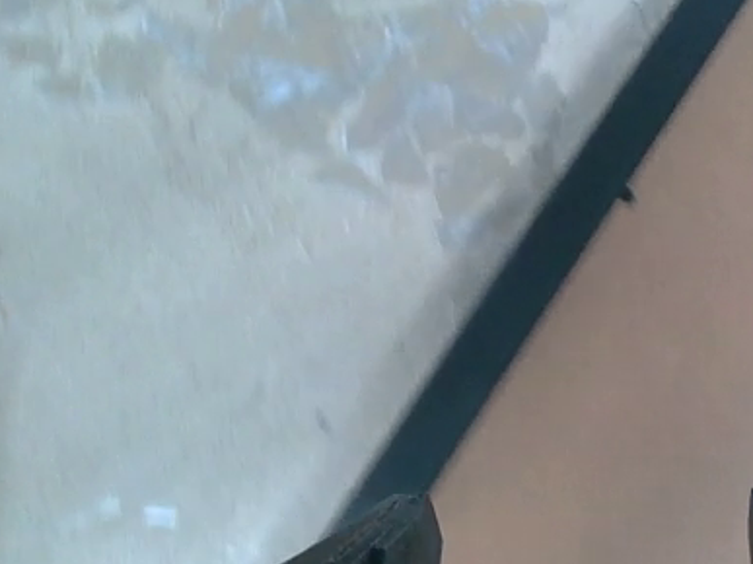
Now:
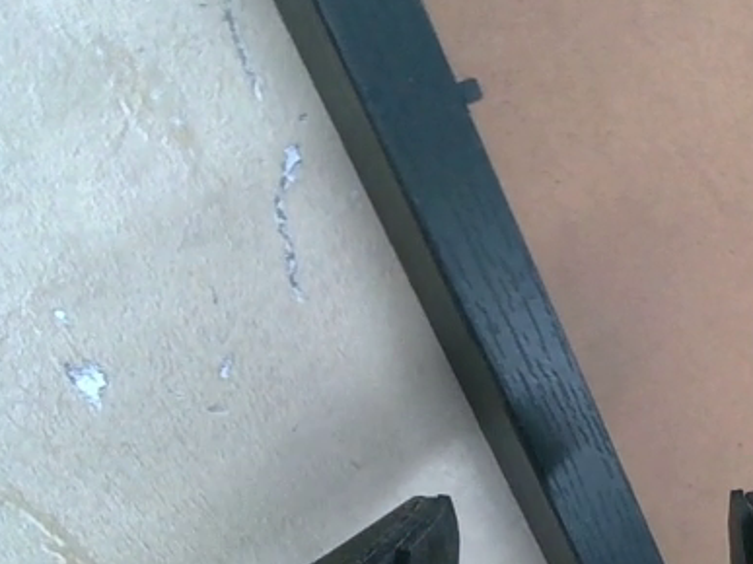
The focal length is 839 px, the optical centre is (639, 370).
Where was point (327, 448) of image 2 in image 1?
out of view
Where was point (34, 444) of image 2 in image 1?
out of view
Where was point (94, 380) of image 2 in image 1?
out of view
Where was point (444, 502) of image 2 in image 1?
on the gripper
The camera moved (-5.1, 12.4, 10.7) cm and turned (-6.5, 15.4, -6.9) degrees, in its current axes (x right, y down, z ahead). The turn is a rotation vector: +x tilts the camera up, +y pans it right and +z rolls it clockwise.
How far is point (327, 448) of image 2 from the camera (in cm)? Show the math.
In image 1: out of view, so can't triangulate
Estimated depth ≈ 17.5 cm
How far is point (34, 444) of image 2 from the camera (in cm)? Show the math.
In image 1: out of view, so can't triangulate
Estimated depth ≈ 14.8 cm
